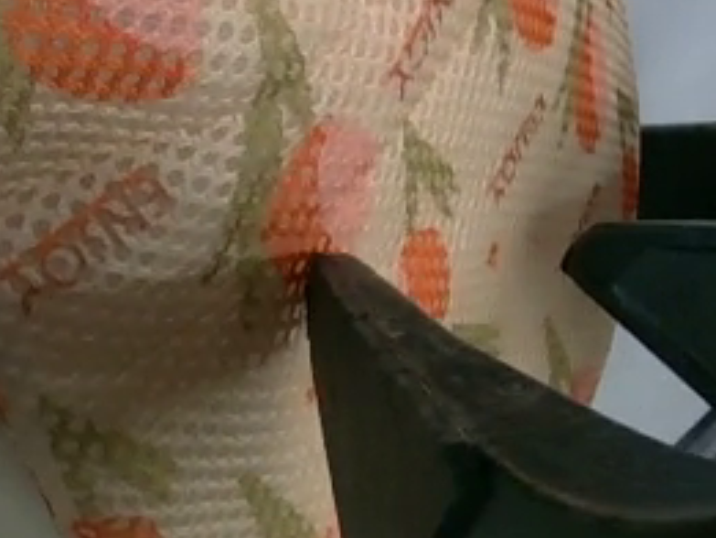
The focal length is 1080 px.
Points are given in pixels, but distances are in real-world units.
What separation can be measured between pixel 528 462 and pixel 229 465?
80 millimetres

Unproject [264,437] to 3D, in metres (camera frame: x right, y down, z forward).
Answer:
(-0.014, 0.024, 0.157)

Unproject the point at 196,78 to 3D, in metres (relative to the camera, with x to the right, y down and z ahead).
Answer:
(-0.018, -0.021, 0.118)

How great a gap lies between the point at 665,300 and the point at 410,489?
12.3 cm

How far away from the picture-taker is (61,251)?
12.1cm

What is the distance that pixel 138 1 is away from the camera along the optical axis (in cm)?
10.9

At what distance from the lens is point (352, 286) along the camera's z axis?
0.131 m

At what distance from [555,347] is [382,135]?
3.98 inches

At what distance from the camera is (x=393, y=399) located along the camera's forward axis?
0.102 metres

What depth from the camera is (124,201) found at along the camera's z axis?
12.2cm

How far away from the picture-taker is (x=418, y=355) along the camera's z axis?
0.107 metres

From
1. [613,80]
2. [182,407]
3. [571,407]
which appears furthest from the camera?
[613,80]

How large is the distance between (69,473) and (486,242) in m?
0.090

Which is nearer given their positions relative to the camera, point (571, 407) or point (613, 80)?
point (571, 407)

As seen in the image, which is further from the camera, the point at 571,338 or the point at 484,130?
the point at 571,338

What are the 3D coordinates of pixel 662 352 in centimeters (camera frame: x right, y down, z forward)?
(5.4, 1.5, 21.1)

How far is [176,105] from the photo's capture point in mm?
119

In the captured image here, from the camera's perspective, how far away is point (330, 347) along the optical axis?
0.443 ft

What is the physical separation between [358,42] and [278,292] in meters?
0.035

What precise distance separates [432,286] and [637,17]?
0.236m

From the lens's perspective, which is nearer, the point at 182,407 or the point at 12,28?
the point at 12,28

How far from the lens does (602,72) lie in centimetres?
21.7

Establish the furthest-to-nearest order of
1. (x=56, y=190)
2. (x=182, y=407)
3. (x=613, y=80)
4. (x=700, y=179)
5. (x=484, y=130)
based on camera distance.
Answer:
1. (x=700, y=179)
2. (x=613, y=80)
3. (x=484, y=130)
4. (x=182, y=407)
5. (x=56, y=190)
